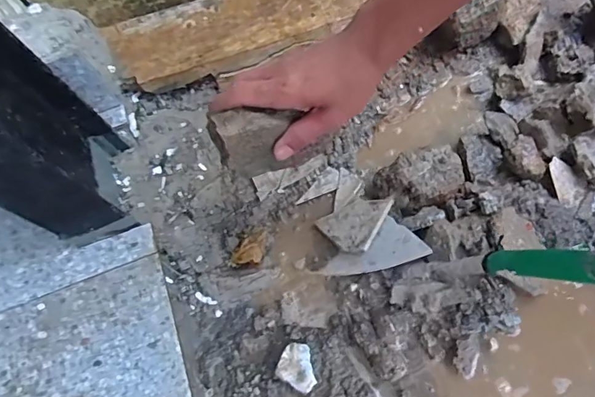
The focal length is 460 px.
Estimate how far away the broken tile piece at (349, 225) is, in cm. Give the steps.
Opposite edges: (328, 240), (392, 200)
Actual size ≈ 10.1 cm
Size in pixels = √((392 - 328)² + (240 - 200)²) = 75 px
Distance from the camera = focal length × actual size / size in pixels = 460 × 10.1 / 75 = 61.9 cm
